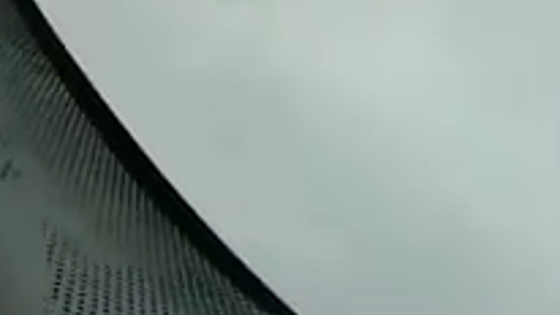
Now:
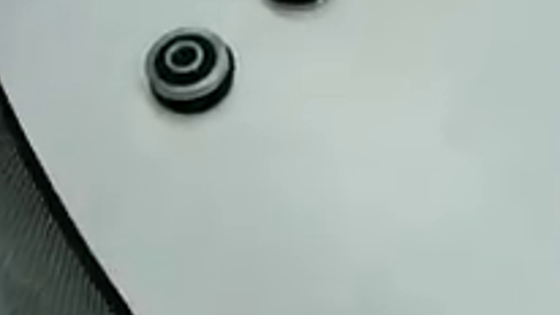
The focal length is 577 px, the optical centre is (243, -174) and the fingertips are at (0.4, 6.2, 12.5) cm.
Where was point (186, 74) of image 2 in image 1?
out of view
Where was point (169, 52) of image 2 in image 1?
out of view
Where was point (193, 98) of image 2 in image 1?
out of view
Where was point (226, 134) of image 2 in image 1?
[262, 2]
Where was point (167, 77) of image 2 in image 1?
out of view
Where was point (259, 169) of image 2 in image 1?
[296, 44]
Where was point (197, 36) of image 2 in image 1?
out of view
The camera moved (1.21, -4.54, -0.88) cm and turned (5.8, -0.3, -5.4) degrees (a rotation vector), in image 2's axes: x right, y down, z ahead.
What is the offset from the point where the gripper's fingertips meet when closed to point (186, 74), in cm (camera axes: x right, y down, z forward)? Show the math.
Same point in image 1: out of view, so can't triangulate
Estimated depth ~ 25.6 cm
Right of the camera ~ -2.7 cm
Down from the camera ~ 11.8 cm
Offset = (right, down, depth) - fingertips = (-2.7, 11.8, 25.6) - (0.4, 6.2, 12.5) = (-3.1, 5.6, 13.1) cm
Would closing now pinch that exact spot? no
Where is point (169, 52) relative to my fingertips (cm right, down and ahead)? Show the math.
Same point in image 1: out of view, so can't triangulate
Estimated depth ~ 26.7 cm
Right of the camera ~ -3.6 cm
Down from the camera ~ 11.2 cm
Offset = (right, down, depth) - fingertips = (-3.6, 11.2, 26.7) - (0.4, 6.2, 12.5) = (-4.0, 5.0, 14.2) cm
Would closing now pinch that exact spot? no
